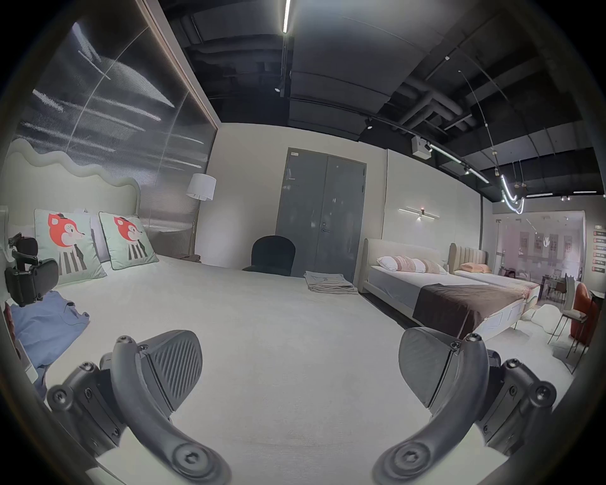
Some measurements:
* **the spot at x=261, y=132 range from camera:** 273 cm
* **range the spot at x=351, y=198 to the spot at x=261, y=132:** 198 cm
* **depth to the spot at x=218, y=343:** 40 cm
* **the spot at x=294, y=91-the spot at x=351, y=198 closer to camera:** The spot at x=294, y=91
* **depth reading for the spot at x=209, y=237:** 267 cm
